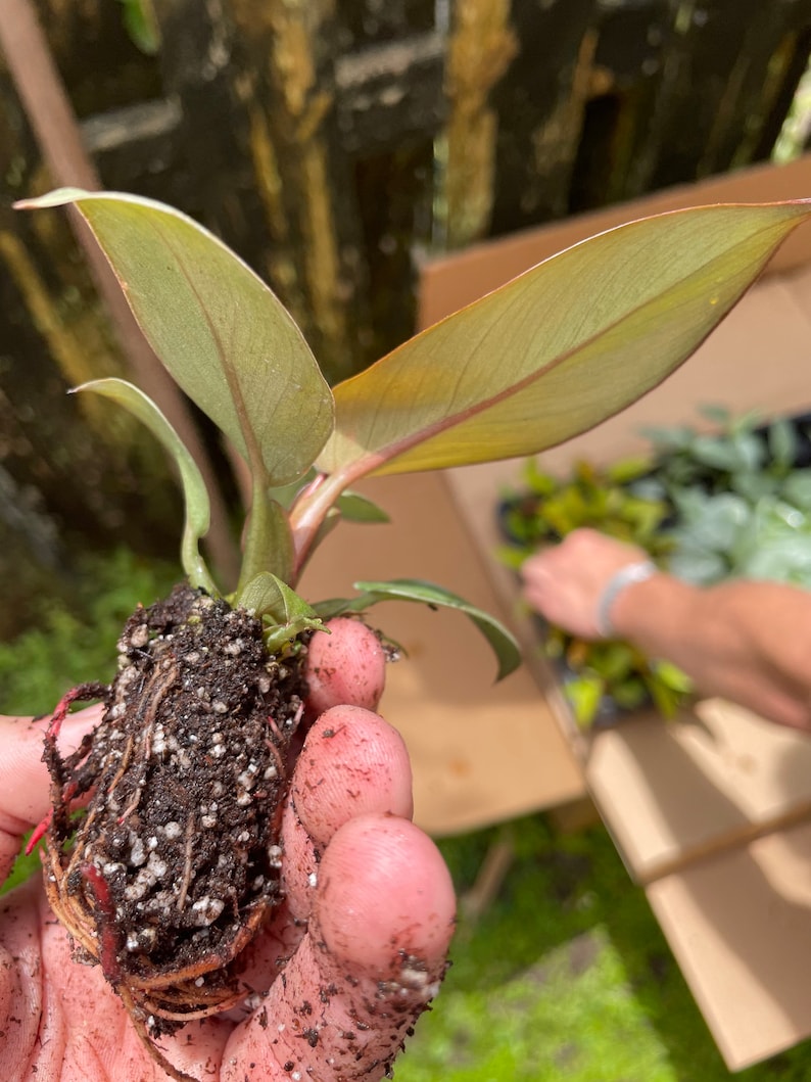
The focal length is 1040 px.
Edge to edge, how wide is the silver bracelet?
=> Approx. 1.1 cm
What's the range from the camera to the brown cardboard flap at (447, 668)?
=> Approx. 74.3 cm
